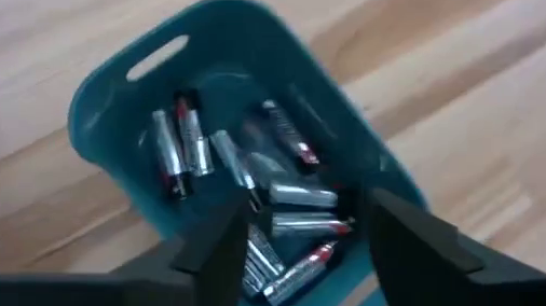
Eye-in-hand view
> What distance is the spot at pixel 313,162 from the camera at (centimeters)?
approx. 19 centimeters
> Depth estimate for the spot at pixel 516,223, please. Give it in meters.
approx. 0.23 meters
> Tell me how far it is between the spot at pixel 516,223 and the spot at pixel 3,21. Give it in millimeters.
approx. 341 millimeters
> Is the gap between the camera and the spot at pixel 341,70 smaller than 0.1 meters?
no
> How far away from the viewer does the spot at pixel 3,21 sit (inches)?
approx. 8 inches
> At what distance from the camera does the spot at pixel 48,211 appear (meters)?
approx. 0.19 meters
